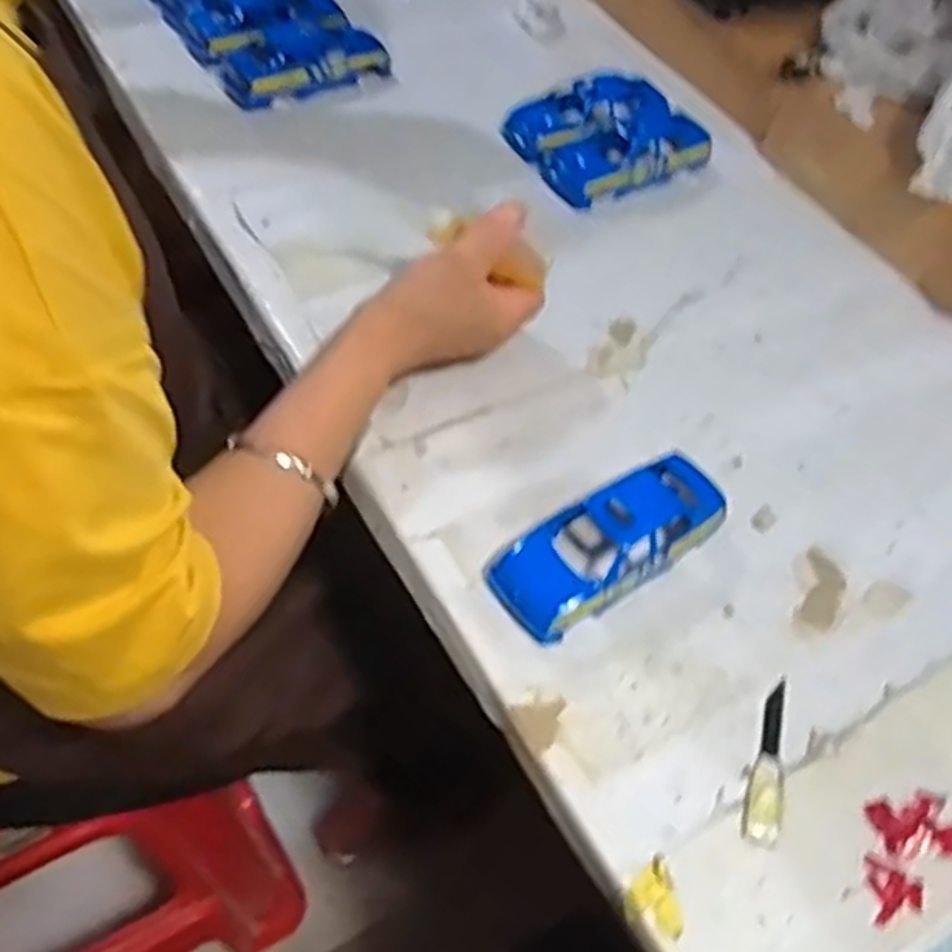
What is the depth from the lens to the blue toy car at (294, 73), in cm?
70.9
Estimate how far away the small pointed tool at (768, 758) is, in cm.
42.1
